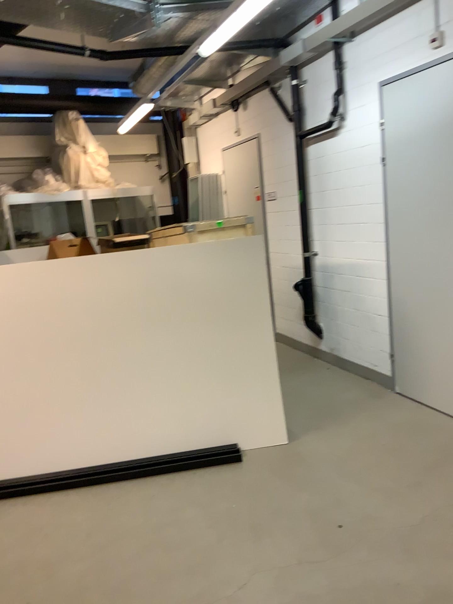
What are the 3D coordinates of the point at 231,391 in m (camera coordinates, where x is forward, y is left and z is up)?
(3.33, -0.04, -0.64)

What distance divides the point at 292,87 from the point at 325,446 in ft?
10.5

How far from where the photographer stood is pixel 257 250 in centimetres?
328

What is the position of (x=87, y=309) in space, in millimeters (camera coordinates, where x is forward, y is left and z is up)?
(3264, 899, -89)

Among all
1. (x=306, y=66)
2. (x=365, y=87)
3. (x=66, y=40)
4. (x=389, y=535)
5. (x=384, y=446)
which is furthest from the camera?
(x=306, y=66)

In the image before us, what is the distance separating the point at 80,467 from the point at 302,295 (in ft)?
8.32

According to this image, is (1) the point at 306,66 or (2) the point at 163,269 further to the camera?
(1) the point at 306,66

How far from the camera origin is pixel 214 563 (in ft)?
7.38

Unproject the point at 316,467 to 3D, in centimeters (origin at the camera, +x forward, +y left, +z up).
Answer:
(298, -54, -102)

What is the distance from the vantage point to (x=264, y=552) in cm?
230

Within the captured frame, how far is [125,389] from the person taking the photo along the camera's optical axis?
3.29 meters

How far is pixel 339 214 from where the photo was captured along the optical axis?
4309mm

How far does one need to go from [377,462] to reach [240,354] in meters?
1.06

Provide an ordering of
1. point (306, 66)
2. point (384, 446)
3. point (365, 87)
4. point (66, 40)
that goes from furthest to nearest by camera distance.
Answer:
1. point (306, 66)
2. point (365, 87)
3. point (66, 40)
4. point (384, 446)

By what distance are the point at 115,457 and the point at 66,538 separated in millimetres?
723

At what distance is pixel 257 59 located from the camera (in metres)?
4.86

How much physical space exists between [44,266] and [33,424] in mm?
1022

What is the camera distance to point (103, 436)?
3.25 meters

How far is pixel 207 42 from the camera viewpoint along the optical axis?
3.57 m

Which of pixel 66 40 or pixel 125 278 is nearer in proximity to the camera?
pixel 125 278

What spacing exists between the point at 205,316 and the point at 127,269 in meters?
0.59

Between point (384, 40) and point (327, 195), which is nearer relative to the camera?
point (384, 40)

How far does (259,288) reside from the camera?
330 cm
